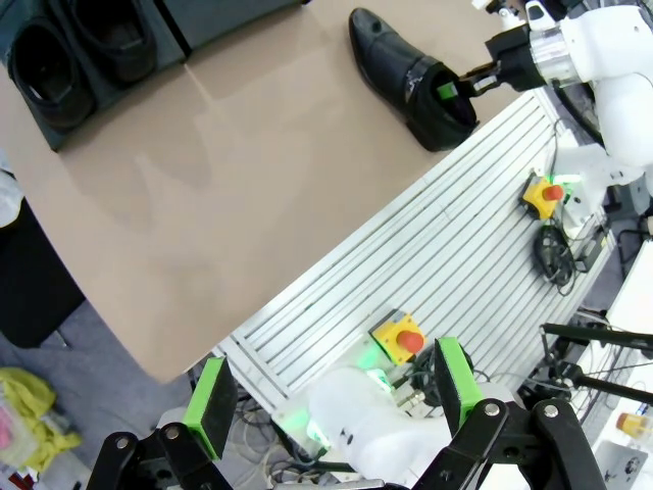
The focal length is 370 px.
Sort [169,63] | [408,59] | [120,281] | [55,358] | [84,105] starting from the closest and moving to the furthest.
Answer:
[84,105] → [169,63] → [120,281] → [408,59] → [55,358]

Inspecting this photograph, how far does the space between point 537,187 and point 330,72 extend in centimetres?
55.8

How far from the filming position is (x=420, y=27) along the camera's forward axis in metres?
0.584

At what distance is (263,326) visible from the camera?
0.645 meters

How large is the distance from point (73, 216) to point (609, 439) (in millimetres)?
1393

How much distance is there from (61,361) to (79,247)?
1.109 m

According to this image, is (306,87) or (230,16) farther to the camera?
(306,87)

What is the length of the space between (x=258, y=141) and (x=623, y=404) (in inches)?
47.52

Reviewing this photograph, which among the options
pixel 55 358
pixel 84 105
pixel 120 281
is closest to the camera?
pixel 84 105

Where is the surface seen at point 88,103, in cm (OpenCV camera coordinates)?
(-28.3, -17.3, 34.3)

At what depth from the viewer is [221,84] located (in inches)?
19.01

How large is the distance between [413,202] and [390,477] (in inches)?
20.10

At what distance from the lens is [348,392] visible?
0.587 meters

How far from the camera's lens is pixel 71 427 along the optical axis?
114.1 centimetres

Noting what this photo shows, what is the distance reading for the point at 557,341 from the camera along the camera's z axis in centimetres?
87.8

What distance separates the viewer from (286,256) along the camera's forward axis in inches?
20.30

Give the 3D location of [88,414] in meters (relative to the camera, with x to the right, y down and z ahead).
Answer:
(-0.980, 0.659, 1.171)

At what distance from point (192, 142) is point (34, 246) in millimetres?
722

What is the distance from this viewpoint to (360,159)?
54.8 cm

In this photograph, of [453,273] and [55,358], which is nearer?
[453,273]

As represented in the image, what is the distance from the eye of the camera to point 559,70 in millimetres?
359

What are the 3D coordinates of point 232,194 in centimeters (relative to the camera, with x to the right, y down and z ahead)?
(-13.4, -7.9, 49.1)

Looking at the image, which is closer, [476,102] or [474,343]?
[476,102]
